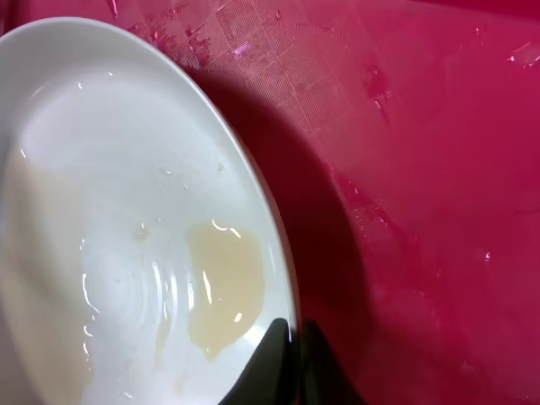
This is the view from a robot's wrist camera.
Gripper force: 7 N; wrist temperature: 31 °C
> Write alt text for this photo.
A wet white dish with pale tan liquid on it sits against a glossy pinkish-red surface.
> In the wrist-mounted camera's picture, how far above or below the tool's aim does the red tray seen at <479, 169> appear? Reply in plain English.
Shift 0.041 m up to line up.
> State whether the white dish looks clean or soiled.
The white dish looks soiled, with patches of pale tan liquid on it.
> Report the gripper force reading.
The gripper force reading is 7 N.
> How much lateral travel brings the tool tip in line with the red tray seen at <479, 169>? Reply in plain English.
Approximately 0.045 m to the right.
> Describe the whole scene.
A white, rounded dish with patches of tan liquid fills the left side of the view, and it casts a dark shadow on a shiny pinkish-red surface. The surface has wet-looking spots and a patch of fine grid texture near the top. Dark gripper tips reach in from the bottom edge at the rim of the dish.
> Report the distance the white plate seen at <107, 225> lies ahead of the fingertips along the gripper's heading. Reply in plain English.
That'd be 0.048 m.
